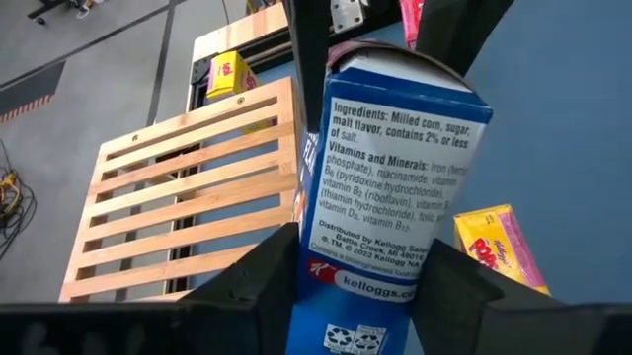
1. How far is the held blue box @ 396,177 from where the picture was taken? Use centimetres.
Maybe 7.0 centimetres.
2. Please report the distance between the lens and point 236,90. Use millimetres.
About 421 millimetres.
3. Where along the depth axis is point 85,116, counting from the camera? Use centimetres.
Approximately 245.9 centimetres.
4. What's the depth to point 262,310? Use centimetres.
Approximately 6.0 centimetres.
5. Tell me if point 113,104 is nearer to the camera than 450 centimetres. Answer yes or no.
yes
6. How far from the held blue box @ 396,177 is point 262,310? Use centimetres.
approx 3.9 centimetres
